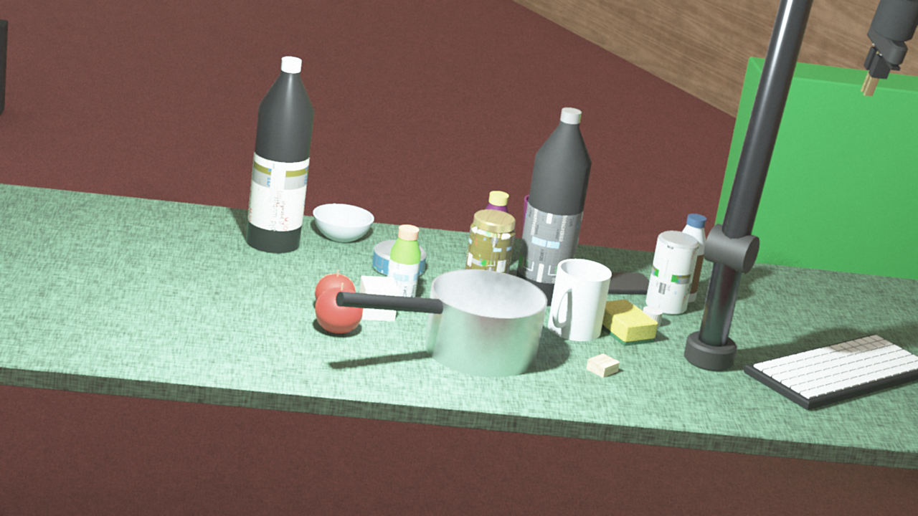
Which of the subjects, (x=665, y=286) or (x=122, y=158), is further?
(x=122, y=158)

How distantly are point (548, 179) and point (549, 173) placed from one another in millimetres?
10

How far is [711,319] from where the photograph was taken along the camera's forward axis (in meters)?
2.649

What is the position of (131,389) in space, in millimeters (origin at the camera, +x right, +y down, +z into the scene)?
(-442, 178, 2399)

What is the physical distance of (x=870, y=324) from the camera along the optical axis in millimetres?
2916

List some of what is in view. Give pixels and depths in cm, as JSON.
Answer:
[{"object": "block", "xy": [603, 365], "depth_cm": 259.2}]

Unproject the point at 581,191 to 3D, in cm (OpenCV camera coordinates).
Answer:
(19.0, -10.3, 274.5)

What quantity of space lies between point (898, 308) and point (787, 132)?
32.10 inches

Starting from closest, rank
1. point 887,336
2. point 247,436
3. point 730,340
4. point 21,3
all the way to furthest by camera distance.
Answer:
point 730,340 → point 887,336 → point 247,436 → point 21,3

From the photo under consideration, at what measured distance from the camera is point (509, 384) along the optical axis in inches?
99.59

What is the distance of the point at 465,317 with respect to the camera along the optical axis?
2512mm

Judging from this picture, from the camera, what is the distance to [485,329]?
2.511m

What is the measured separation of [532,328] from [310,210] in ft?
7.556

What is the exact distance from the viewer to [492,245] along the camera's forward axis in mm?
2697

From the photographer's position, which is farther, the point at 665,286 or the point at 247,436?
the point at 247,436

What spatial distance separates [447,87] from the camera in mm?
5990

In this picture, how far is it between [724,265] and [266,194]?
732 mm

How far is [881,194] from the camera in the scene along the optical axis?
3799mm
